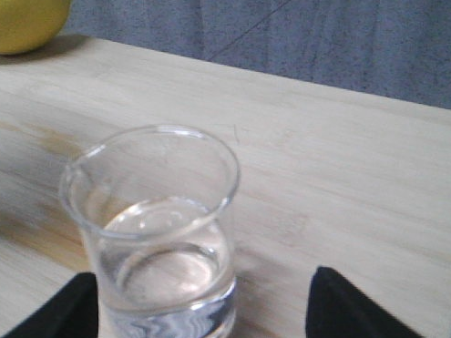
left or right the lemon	Left
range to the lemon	0.31 metres
